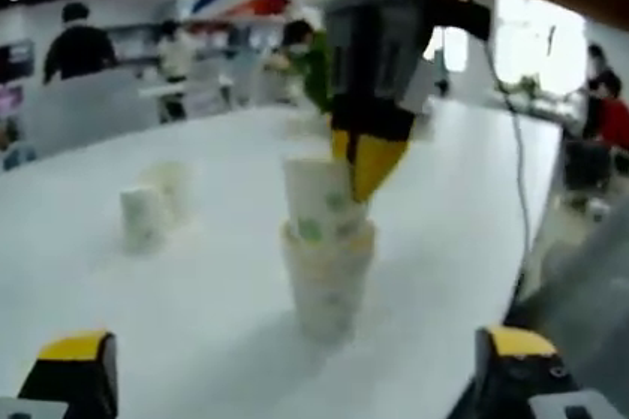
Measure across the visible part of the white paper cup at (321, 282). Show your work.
Actual size ≈ 5.5 cm
Edge pixels: (292, 283), (365, 281)
Apparent size = √((365 − 292)² + (283 − 281)²) = 73 px
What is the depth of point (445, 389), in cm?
19.5
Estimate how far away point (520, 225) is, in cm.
40.6
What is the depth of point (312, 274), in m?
0.221
